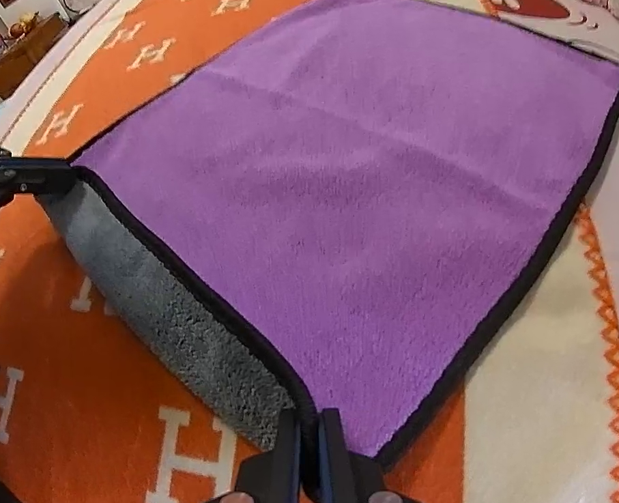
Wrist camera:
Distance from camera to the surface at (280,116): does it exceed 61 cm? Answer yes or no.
No
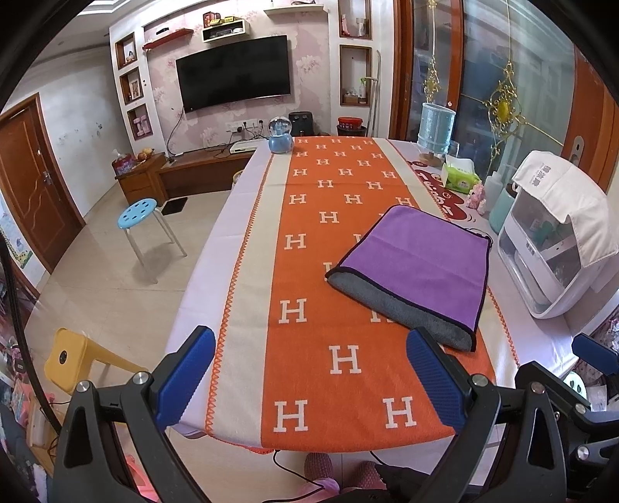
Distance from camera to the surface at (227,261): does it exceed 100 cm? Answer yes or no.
No
